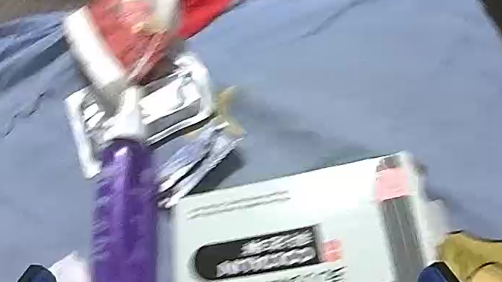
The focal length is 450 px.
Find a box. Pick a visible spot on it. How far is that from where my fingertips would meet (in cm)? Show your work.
Where the fingertips would meet: at (240, 272), depth ~ 12.9 cm
Box: at (341, 235), depth ~ 20.8 cm
Forward = object depth - fingertip depth = 20.8 - 12.9 = 7.9 cm
Right of the fingertips ~ 4.9 cm
Down from the fingertips ~ 0.5 cm
Total distance = sqrt(forward**2 + right**2 + down**2) = sqrt(7.9**2 + 4.9**2 + 0.5**2) = 9.3 cm
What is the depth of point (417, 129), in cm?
24.8
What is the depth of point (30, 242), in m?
0.26
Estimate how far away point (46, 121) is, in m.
0.31
